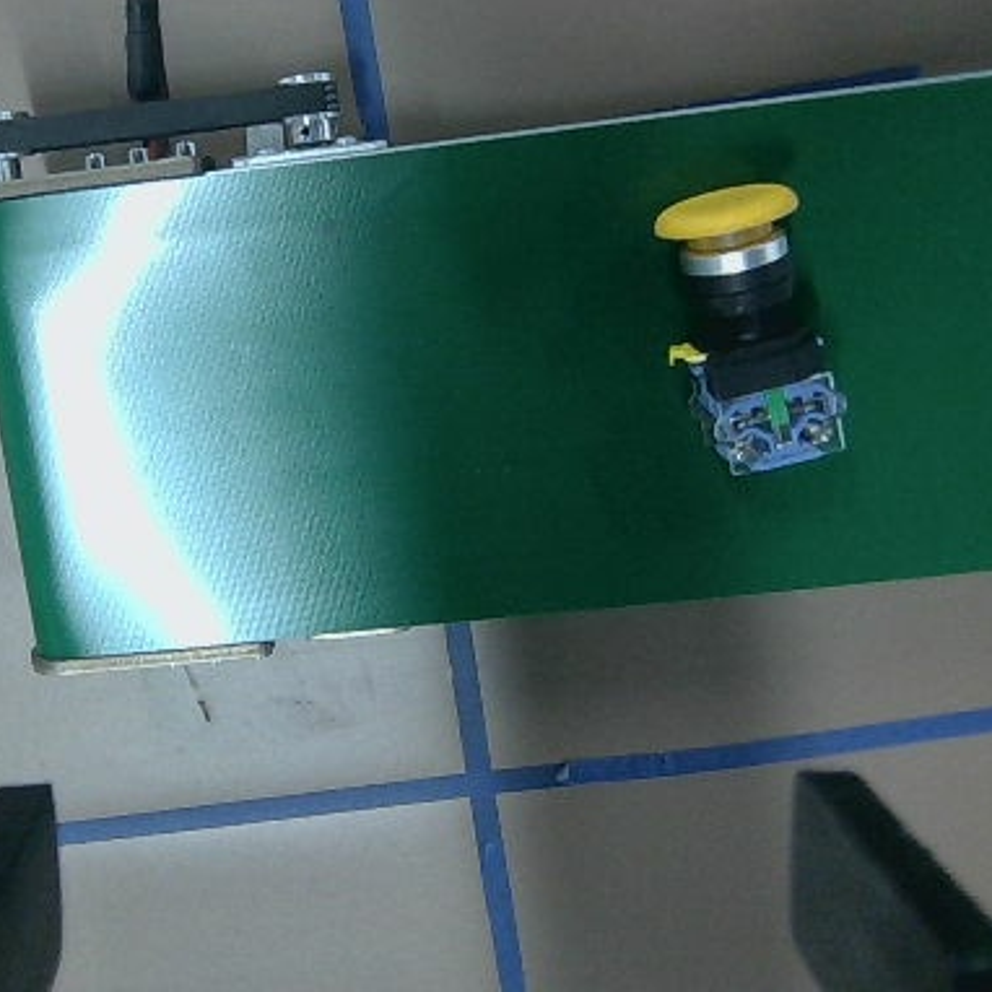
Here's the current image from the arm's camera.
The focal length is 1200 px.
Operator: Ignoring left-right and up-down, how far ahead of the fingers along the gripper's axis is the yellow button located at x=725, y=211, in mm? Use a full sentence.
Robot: Projected onto the approach axis, the distance from the fingertips to the yellow button located at x=725, y=211 comes to 198mm.
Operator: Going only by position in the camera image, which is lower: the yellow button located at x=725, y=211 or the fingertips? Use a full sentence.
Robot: The fingertips are lower in the camera image.
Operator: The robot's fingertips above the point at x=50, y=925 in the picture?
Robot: Yes.
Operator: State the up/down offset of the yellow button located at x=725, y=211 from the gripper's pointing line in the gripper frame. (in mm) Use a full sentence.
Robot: In the eye-in-hand camera, the up/down gap between the gripper's aim and the yellow button located at x=725, y=211 is 82mm up.
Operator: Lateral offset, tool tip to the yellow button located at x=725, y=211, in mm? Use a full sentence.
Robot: The horizontal offset in the image from the tool tip to the yellow button located at x=725, y=211 is 102mm right.
